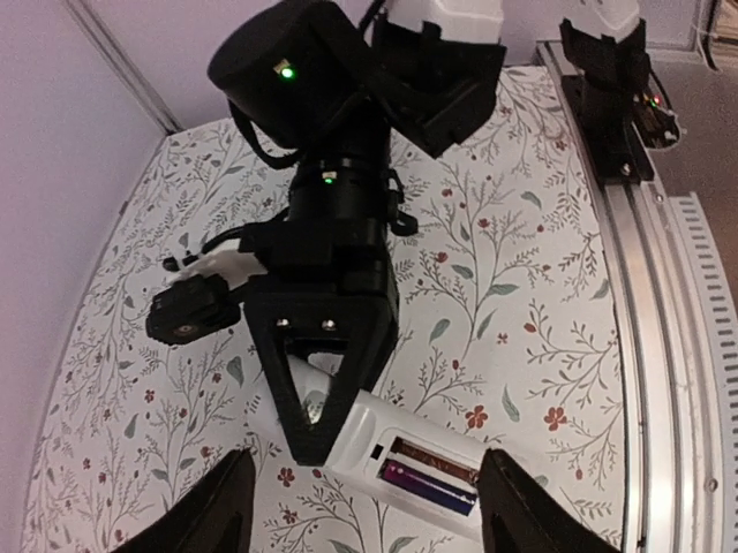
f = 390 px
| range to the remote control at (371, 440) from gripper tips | 75 mm. |
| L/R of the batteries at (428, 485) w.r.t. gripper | Right. |
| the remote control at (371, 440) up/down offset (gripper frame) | Down 51 mm. |
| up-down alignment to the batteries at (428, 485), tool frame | Down 63 mm. |
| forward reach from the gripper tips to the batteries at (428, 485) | 38 mm. |
